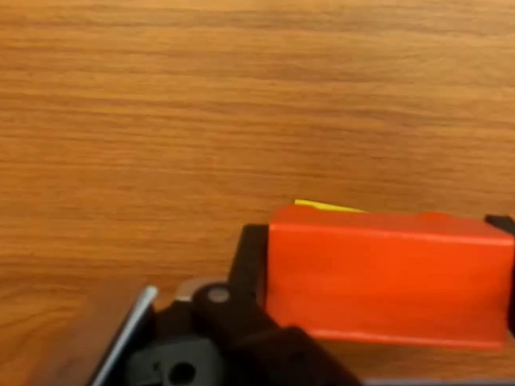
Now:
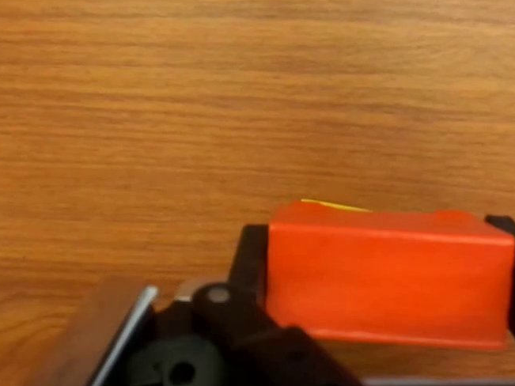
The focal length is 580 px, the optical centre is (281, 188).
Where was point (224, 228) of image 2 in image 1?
[224, 227]
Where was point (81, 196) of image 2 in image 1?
[86, 196]
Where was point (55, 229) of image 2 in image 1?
[62, 227]
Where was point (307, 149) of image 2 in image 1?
[301, 152]
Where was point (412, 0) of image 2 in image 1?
[400, 12]
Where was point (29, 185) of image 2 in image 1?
[36, 186]
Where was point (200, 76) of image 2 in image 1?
[200, 82]
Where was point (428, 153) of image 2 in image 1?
[414, 156]
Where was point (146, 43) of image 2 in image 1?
[148, 51]
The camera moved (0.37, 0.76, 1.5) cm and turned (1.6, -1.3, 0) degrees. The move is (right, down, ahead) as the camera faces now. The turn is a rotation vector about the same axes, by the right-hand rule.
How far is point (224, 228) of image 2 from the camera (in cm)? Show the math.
In image 1: (224, 227)
Lens distortion: small
With the camera's turn undone = (224, 227) rotated by (-1.6, 1.3, 0) degrees = (237, 243)
Shift in y = 243 - 228 = 15 px
Pixels from centre = 243 - 188 = 55 px
Depth = (focal length · move down - pixels from centre · move ahead) / shift = (580 · 0.76 - 55 · 1.5) / 15 = (440.8 - 82.5) / 15 = 358.3 / 15 = 23.9 cm
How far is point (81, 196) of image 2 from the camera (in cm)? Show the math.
In image 1: (86, 196)
Lens distortion: small
With the camera's turn undone = (86, 196) rotated by (-1.6, 1.3, 0) degrees = (100, 212)
Shift in x = 100 - 81 = 19 px
Pixels from centre = 100 - 281 = -181 px
Depth = (focal length · move right - pixels from centre · move ahead) / shift = (580 · 0.37 - (-181) · 1.5) / 19 = (214.6 - (-271.5)) / 19 = 486.1 / 19 = 25.6 cm
